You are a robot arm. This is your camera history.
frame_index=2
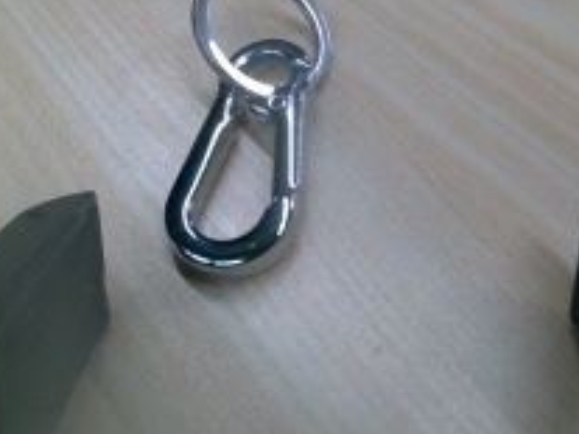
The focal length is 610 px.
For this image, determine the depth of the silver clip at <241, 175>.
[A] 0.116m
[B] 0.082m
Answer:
[A] 0.116m
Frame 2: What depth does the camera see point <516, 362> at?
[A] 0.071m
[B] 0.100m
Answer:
[B] 0.100m
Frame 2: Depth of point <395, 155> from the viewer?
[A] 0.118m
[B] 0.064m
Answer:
[A] 0.118m
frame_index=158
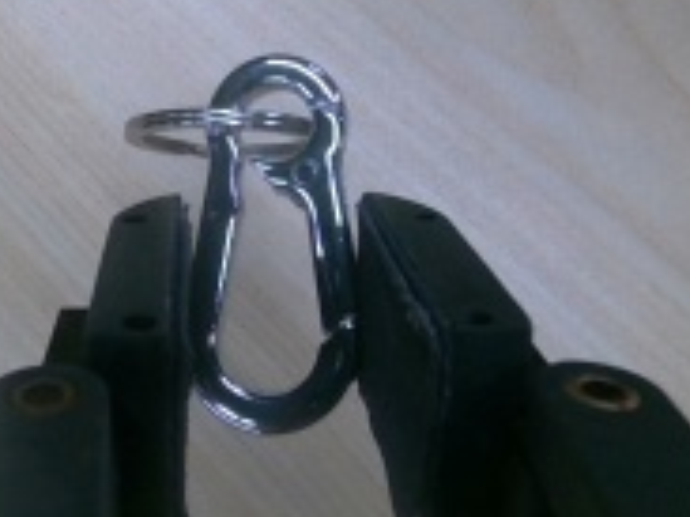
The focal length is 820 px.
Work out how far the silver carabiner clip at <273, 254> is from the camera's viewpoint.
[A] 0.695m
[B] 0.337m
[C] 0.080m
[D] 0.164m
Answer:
[D] 0.164m
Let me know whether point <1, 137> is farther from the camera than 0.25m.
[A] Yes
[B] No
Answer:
[B] No
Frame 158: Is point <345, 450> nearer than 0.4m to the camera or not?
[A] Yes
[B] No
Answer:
[A] Yes
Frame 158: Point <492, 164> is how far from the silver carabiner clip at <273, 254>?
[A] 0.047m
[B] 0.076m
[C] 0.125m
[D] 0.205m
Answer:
[A] 0.047m
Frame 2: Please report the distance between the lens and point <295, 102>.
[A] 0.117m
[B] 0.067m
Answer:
[A] 0.117m
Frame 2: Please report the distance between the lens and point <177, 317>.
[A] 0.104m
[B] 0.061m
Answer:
[A] 0.104m
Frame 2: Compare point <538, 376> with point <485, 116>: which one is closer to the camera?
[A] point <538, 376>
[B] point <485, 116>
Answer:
[A] point <538, 376>
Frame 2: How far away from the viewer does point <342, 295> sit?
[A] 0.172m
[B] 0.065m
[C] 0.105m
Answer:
[C] 0.105m
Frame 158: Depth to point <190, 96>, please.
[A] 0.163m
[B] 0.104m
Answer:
[A] 0.163m
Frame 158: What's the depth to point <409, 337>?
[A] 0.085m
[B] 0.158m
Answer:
[A] 0.085m
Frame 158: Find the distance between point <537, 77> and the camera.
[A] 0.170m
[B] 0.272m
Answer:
[A] 0.170m
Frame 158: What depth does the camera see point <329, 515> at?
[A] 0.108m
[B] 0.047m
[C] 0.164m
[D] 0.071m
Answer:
[C] 0.164m
